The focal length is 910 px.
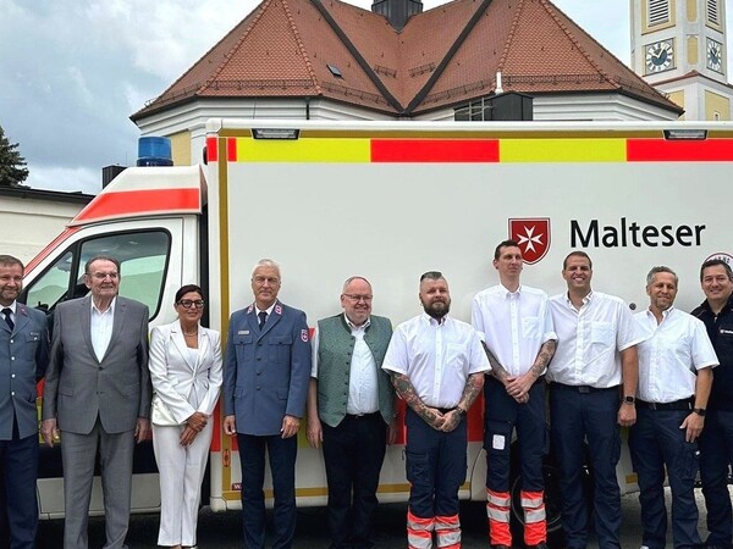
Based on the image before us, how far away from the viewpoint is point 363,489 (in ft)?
17.8

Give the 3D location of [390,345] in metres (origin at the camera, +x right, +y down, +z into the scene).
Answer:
(0.14, 0.42, 5.33)

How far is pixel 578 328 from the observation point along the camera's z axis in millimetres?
5463

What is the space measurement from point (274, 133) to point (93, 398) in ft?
6.18

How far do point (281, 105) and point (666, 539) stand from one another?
2624 centimetres

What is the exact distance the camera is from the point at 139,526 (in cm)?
666

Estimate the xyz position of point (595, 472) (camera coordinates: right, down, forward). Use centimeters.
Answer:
(139, 121, 547)

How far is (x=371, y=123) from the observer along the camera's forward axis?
5.64m

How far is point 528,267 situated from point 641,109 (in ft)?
90.9

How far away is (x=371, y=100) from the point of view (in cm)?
3299

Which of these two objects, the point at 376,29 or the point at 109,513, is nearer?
the point at 109,513

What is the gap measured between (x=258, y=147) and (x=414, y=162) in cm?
96

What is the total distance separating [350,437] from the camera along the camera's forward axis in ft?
17.6

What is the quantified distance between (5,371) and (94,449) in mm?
662

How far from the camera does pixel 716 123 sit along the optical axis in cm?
581

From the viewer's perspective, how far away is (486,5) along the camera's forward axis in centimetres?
3620

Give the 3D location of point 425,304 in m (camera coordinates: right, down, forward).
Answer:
(0.34, 0.17, 5.26)

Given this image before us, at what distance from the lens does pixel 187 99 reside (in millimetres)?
31489

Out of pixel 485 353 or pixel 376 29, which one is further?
pixel 376 29

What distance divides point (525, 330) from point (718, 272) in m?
1.21
